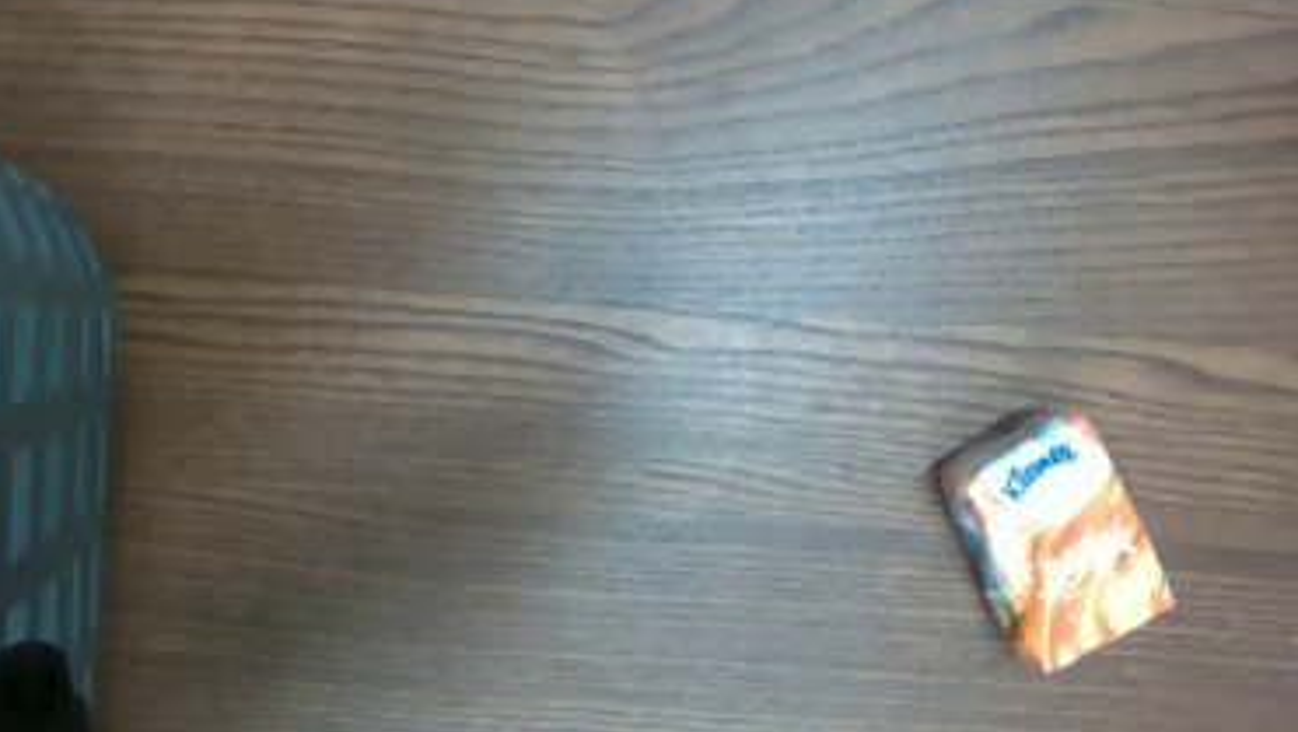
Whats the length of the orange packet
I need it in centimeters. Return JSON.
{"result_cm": 7.8}
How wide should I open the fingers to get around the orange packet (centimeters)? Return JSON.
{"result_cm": 5.4}
